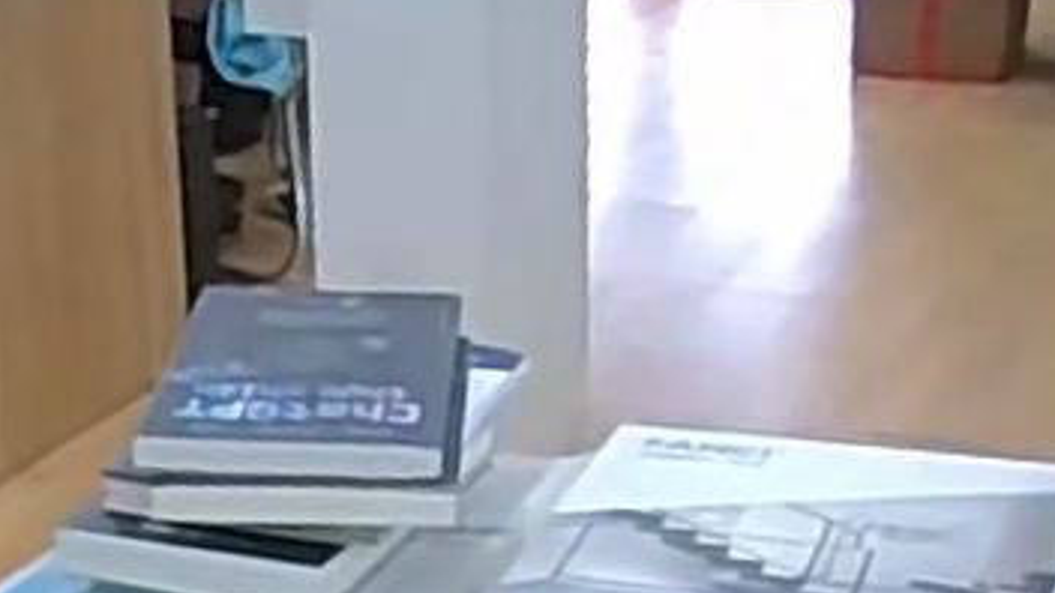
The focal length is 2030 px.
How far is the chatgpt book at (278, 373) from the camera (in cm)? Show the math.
Edges: (155, 387), (465, 399)
Actual span ≈ 14.5 cm
Span in the image = √((465 − 155)² + (399 − 387)²) = 310 px
Distance from the camera = focal length × actual span / span in the image = 2030 × 14.5 / 310 = 95.0 cm
